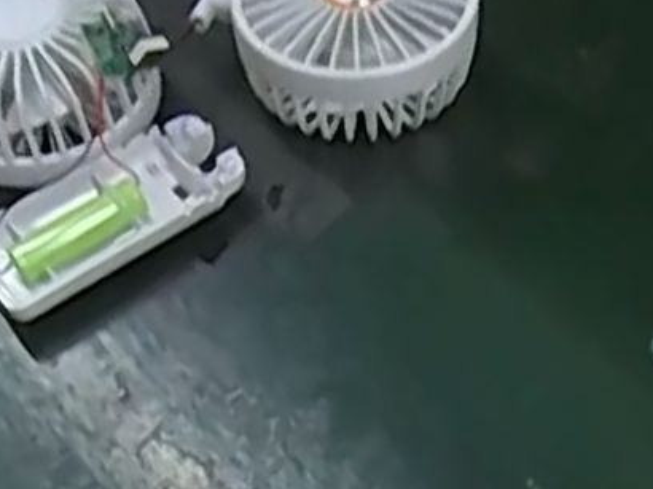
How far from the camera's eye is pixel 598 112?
0.42 m

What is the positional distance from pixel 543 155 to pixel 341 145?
0.07m

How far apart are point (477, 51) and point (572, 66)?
0.04 meters

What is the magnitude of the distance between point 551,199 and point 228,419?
140 millimetres

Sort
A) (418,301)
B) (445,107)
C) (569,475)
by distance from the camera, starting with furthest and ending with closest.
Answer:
(445,107), (418,301), (569,475)

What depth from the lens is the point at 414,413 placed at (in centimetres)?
35.0

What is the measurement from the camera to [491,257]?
38.5 cm

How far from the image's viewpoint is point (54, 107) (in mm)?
397

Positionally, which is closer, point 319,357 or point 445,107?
point 319,357

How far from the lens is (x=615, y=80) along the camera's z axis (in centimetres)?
42.5

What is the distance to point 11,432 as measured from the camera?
14.05 inches

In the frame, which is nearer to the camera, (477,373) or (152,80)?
(477,373)

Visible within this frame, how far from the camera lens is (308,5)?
407 mm

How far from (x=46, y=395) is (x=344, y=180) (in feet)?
0.43

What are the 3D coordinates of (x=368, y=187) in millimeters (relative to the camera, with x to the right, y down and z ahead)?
(15, -21, 410)

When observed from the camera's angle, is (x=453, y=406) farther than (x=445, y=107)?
No

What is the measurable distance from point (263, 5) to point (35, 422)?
0.17 m

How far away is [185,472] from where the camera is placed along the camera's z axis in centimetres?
34.5

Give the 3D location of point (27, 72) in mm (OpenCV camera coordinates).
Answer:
(-102, -58, 395)

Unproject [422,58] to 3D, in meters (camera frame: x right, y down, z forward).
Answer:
(0.033, -0.064, 0.390)

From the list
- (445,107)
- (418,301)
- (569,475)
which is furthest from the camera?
(445,107)

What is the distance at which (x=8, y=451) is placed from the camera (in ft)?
1.16
